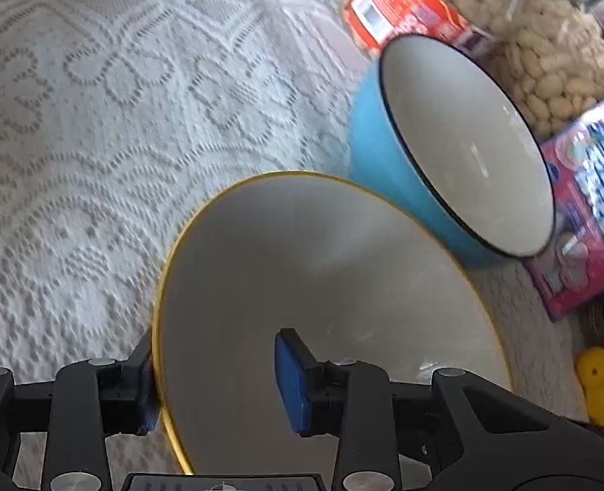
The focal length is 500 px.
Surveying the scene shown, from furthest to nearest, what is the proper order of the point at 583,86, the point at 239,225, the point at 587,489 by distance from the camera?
1. the point at 583,86
2. the point at 239,225
3. the point at 587,489

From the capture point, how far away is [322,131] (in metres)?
0.29

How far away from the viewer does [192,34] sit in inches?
10.82

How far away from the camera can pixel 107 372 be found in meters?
0.10

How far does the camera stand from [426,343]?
0.20m

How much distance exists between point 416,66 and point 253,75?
9.8cm

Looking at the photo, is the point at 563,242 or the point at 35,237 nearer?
the point at 35,237

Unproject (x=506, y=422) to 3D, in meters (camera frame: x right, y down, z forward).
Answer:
(0.039, 0.033, 0.083)

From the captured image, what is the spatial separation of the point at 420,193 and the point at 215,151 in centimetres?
10.7

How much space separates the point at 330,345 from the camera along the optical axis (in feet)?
0.66

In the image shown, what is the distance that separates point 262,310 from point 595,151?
28.9 centimetres

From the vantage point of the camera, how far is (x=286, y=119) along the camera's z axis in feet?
0.92

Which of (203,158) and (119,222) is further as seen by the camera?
(203,158)

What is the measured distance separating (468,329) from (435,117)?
6.12 inches

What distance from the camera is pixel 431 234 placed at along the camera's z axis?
0.661ft

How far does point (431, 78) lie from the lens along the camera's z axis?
0.29 m

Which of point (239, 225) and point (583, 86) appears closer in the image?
point (239, 225)

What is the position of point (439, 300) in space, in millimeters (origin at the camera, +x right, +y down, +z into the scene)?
(58, 23, 201)

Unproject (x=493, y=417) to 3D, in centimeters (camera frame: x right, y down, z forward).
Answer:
(3.8, 3.3, 8.6)

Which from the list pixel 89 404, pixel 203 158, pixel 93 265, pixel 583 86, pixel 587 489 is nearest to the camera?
pixel 587 489

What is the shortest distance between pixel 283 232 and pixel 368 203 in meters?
0.04

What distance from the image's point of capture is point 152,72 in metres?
0.25

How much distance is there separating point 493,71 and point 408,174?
25.8cm
